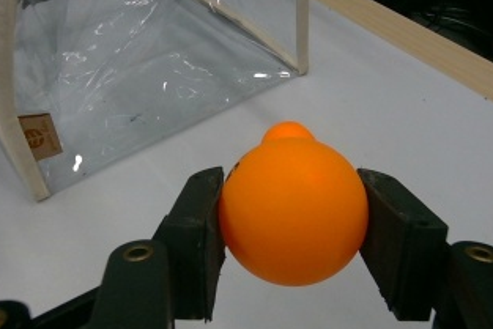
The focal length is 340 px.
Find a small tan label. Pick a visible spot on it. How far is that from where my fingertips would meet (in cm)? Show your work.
Where the fingertips would meet: at (287, 195), depth: about 11.2 cm
Small tan label: at (37, 125), depth: about 21.4 cm
Ahead = object depth - fingertip depth = 21.4 - 11.2 = 10.2 cm
Right of the fingertips: about -15.0 cm
Down from the fingertips: about -3.8 cm
Distance = sqrt(ahead^2 + right^2 + down^2) = sqrt(10.2^2 + (-15.0)^2 + (-3.8)^2) = 18.5 cm
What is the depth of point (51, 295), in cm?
19.6
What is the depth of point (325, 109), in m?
0.298
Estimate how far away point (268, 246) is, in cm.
7.3
